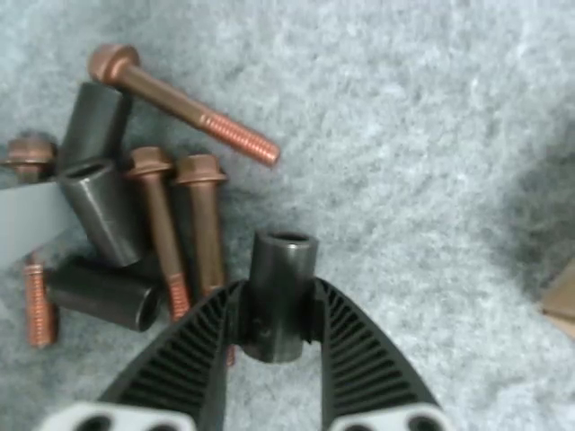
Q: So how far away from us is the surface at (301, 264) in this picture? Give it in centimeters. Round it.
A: Roughly 11 cm from the viewpoint.
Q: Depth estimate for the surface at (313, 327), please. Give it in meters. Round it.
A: Somewhere near 0.12 m.
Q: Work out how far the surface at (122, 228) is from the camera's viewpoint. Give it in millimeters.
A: Roughly 131 mm.
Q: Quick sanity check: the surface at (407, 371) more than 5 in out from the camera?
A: No.
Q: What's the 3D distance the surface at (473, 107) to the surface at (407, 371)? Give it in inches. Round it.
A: It's about 4 in.
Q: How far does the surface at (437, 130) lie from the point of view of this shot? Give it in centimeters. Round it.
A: The depth is 15 cm.
